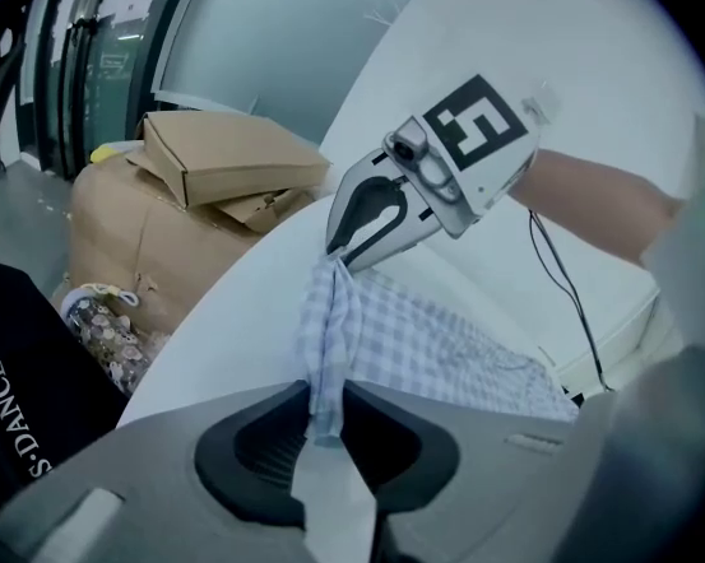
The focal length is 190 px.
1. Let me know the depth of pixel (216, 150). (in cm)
16.5cm.
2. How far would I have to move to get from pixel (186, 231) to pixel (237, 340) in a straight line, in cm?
21.2cm.
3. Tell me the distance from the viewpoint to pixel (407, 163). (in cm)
14.5cm.
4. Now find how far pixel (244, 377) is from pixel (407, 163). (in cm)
19.2cm.
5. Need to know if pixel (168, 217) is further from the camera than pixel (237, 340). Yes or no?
Yes.
